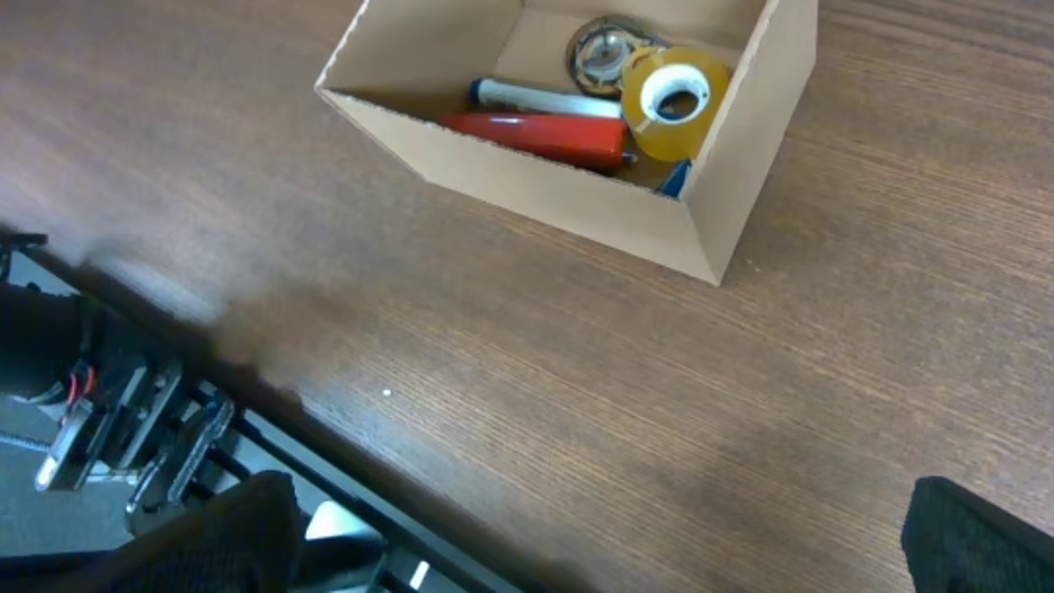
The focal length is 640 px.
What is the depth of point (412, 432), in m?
0.337
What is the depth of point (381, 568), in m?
0.295
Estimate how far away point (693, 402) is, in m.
0.299
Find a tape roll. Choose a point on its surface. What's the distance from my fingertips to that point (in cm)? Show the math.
Where the fingertips would meet: at (603, 503), depth ≈ 9.5 cm
Tape roll: at (678, 75), depth ≈ 32.0 cm
Ahead = object depth − fingertip depth = 32.0 − 9.5 = 22.5 cm
Right of the fingertips ≈ 3.7 cm
Down from the fingertips ≈ -13.4 cm
Distance = √(ahead² + right² + down²) = √(22.5² + 3.7² + (-13.4)²) = 26.4 cm
